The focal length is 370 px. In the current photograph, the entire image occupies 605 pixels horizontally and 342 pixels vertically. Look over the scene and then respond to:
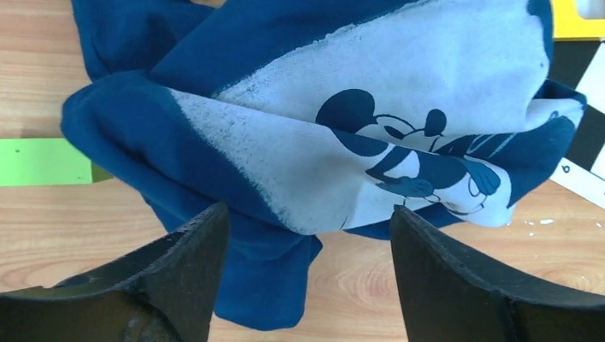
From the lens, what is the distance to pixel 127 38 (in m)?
0.194

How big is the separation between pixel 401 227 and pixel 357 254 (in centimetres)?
11.2

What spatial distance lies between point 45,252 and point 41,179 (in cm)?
5.8

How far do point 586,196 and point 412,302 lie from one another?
0.197 metres

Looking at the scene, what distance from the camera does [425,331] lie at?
10.2 cm

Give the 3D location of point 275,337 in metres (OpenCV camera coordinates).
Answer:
(-0.018, 0.107, 0.238)

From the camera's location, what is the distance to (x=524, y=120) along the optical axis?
0.163 meters

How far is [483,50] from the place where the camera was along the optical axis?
0.162 m

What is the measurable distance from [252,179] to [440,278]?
82 mm

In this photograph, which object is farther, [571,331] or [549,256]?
[549,256]

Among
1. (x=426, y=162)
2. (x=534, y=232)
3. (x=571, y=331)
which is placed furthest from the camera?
(x=534, y=232)

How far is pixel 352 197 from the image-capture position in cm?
16.6

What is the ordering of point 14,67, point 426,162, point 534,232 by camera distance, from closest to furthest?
point 426,162 < point 14,67 < point 534,232

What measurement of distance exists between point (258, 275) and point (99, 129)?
0.107m

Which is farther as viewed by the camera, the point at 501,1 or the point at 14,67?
the point at 14,67

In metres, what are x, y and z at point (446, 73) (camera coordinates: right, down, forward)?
(0.064, -0.043, 0.161)

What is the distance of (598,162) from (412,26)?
177mm

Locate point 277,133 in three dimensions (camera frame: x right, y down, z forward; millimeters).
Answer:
(-9, -14, 140)

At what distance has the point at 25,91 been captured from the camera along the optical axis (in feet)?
0.696

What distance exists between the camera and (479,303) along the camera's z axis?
70 millimetres

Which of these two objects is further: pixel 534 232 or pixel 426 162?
pixel 534 232

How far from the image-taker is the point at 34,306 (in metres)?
0.044

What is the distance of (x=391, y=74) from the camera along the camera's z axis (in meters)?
0.158
